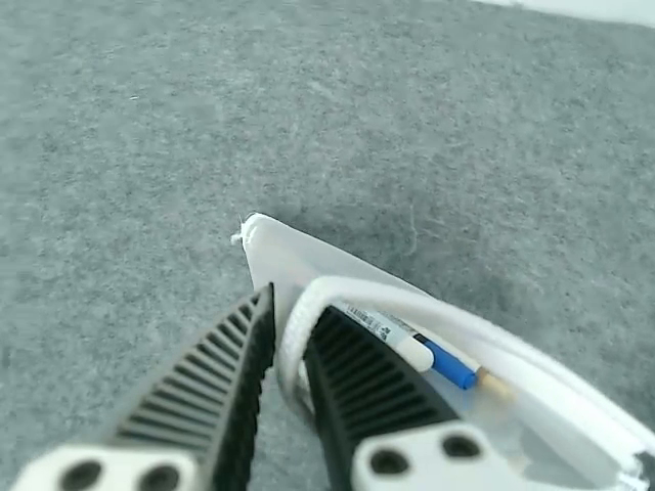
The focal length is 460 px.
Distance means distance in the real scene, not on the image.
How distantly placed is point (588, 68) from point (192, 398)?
1.368 feet

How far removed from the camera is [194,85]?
1.130ft

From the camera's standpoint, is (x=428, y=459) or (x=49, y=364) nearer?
(x=428, y=459)

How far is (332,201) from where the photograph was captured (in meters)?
0.33

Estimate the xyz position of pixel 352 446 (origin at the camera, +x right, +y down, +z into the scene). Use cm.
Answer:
(0.4, 3.4, 8.0)

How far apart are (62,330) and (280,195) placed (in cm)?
16.0

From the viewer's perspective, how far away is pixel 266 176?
1.070ft

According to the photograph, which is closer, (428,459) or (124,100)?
(428,459)

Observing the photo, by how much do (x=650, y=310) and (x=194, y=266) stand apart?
31.1cm

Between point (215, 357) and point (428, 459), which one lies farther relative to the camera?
point (215, 357)

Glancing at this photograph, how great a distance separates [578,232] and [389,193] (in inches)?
5.44

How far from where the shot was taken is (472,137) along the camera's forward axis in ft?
1.15

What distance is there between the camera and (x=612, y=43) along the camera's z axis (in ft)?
1.28

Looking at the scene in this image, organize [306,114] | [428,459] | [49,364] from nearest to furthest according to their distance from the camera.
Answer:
[428,459] < [49,364] < [306,114]

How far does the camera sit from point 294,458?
0.897 feet

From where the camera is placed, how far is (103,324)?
28.6 cm

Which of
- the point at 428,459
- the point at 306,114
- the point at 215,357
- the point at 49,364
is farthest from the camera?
the point at 306,114

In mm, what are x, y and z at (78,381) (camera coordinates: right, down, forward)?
(-148, 78, 275)

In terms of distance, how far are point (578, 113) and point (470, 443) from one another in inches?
14.36

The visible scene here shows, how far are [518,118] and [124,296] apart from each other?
1.024ft

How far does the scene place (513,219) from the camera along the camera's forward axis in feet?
1.09

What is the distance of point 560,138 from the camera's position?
1.168ft

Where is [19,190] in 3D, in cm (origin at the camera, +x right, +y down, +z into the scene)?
(-20.4, -3.9, 30.7)
